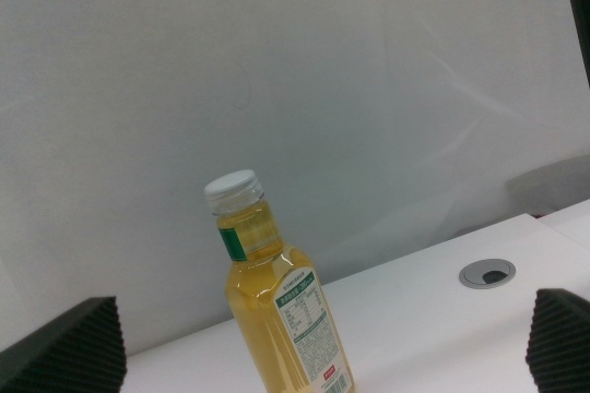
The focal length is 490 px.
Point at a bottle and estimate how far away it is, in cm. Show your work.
Position in the image: (279, 305)
Opposite edges: (230, 304), (316, 274)
Size in the image = √((316 - 230)² + (304 - 274)²) = 91 px
Actual size ≈ 6.7 cm
Depth = focal length × actual size / size in the image = 490 × 6.7 / 91 = 36.1 cm
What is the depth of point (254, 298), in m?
0.346
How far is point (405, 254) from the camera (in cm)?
64.0
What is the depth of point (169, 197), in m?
0.560
